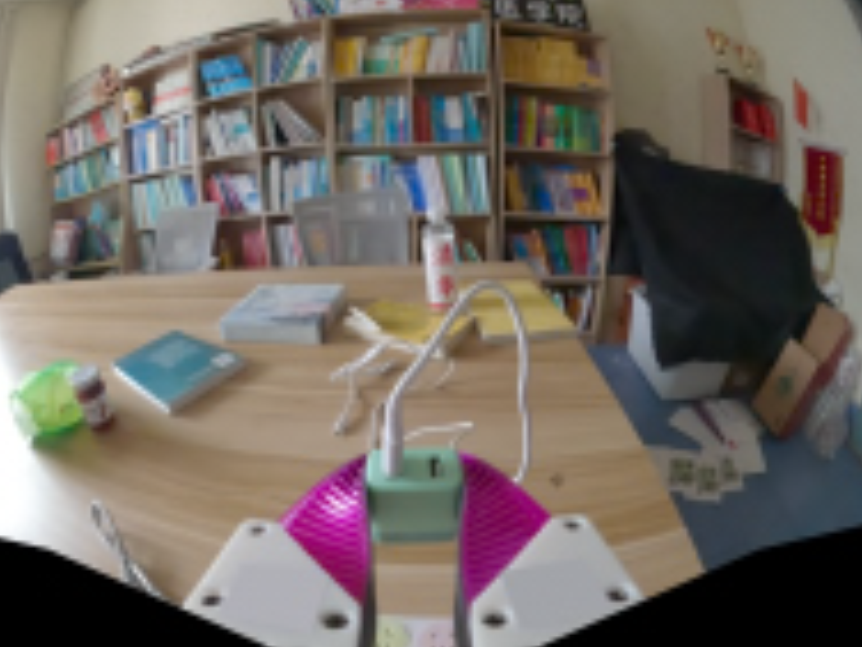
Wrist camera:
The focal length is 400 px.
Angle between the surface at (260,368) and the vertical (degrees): 90°
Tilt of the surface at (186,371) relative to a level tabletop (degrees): 1°
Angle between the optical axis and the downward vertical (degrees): 64°
